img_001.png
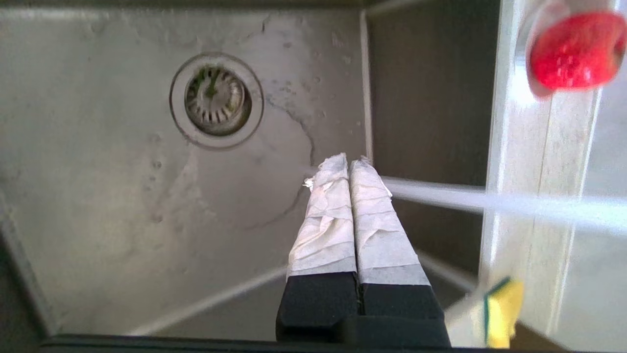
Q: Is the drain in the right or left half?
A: Left.
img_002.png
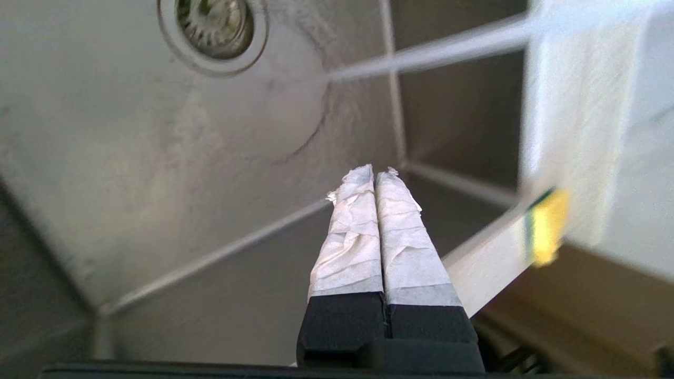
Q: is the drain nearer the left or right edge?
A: Left.
